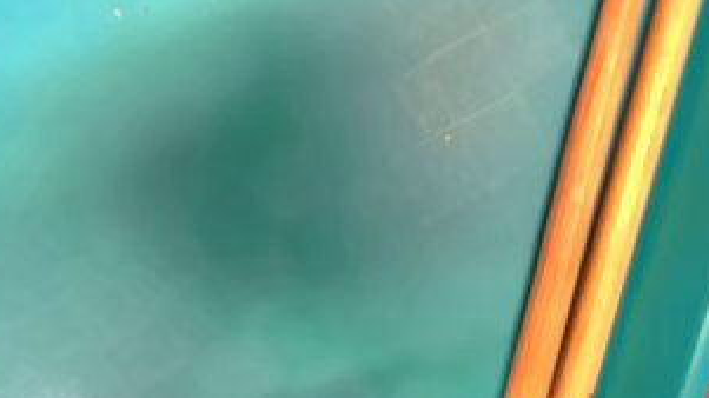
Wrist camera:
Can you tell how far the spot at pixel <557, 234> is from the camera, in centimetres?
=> Around 14.4 cm.
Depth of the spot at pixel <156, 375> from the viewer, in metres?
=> 0.143 m from the camera.
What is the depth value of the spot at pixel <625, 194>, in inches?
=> It's about 5.6 in away.
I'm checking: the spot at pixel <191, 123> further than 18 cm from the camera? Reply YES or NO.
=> NO
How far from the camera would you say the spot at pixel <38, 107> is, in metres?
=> Around 0.138 m.
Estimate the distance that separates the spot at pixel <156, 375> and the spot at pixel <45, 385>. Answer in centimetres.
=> It comes to 2.0 cm.
